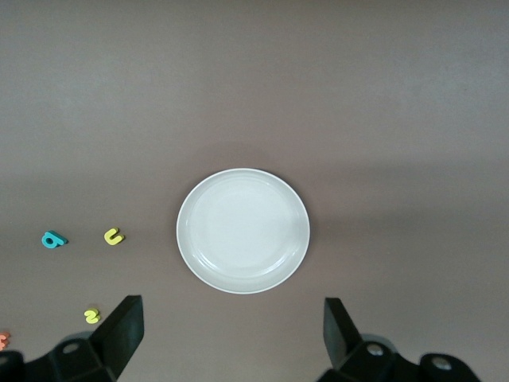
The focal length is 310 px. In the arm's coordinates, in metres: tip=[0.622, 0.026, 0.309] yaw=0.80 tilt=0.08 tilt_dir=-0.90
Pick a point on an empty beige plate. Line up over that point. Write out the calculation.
Empty beige plate: pixel (242, 230)
Where the gripper would land: (249, 192)
Offset right in the image ≈ -0.011 m
Offset up in the image ≈ -0.061 m
Image right, in the arm's axes = (cos(yaw), sin(yaw)) = (cos(0.80), sin(0.80)) = (0.697, 0.717)
Image up, in the arm's axes = (-sin(yaw), cos(yaw)) = (-0.717, 0.697)
Move = offset right * image right + offset up * image up = -0.011 * (0.697, 0.717) + (-0.061) * (-0.717, 0.697) = (0.036, -0.050) m
New position = tip + move = (0.622, 0.026) + (0.036, -0.050) = (0.658, -0.024) m
Distance to move = sqrt(0.036^2 + (-0.050)^2) = 0.062 m
Lined up to begin with (within 0.02 m)? 0.062 >= 0.02, so no
